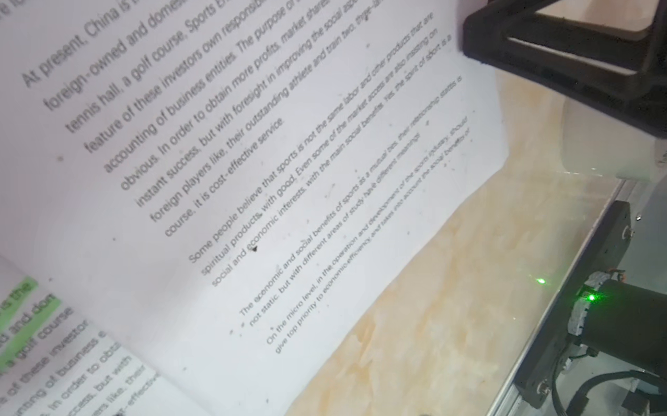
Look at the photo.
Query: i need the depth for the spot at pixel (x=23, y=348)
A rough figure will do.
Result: 83 mm
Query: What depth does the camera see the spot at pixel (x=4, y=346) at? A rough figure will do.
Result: 80 mm
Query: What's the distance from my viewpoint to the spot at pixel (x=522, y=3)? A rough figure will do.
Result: 157 mm
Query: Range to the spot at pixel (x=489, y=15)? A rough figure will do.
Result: 167 mm
